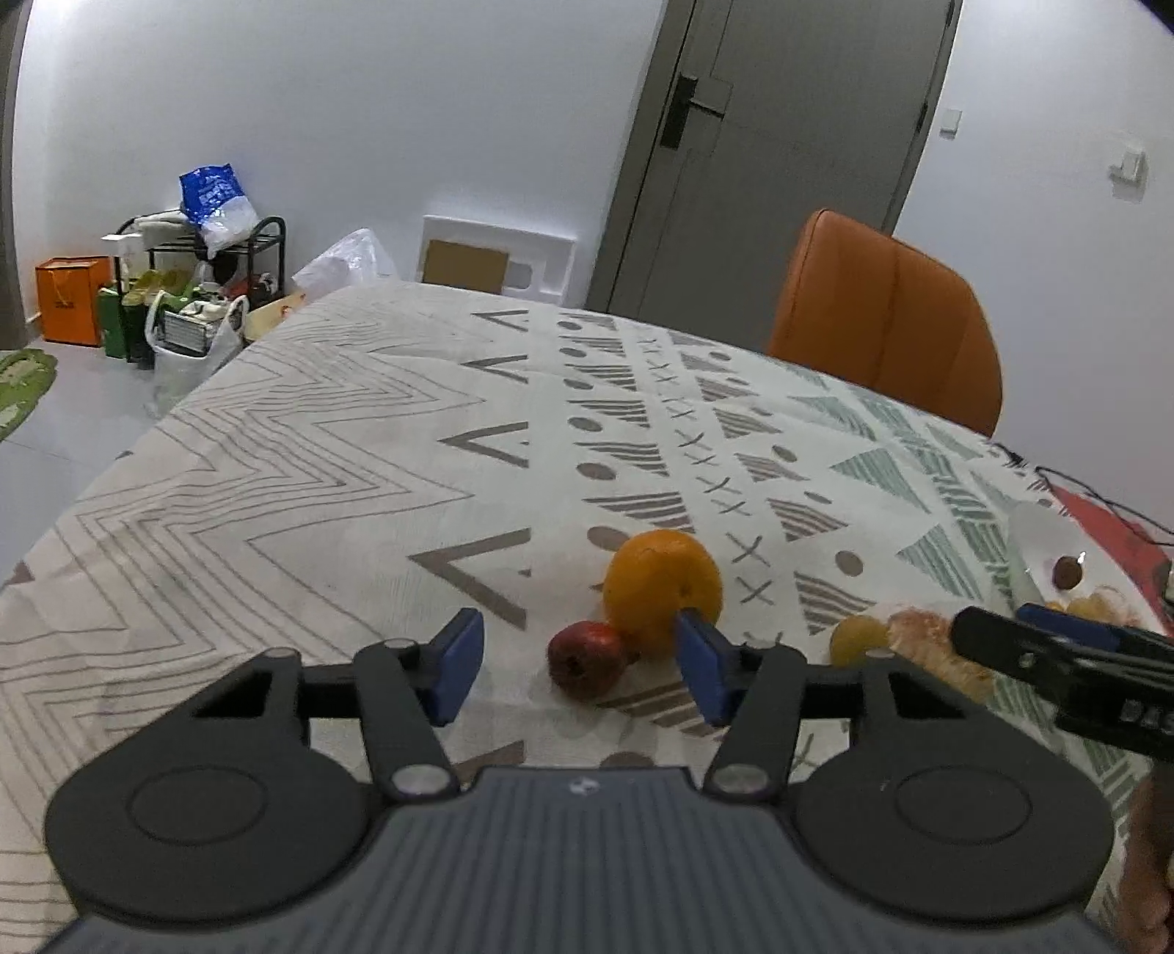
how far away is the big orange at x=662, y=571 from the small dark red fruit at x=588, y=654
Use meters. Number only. 0.035
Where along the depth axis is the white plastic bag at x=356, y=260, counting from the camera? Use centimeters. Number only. 130.9
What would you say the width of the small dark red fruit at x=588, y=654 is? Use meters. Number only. 0.025
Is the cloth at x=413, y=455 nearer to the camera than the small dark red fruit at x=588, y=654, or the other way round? small dark red fruit
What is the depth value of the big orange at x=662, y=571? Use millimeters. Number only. 170
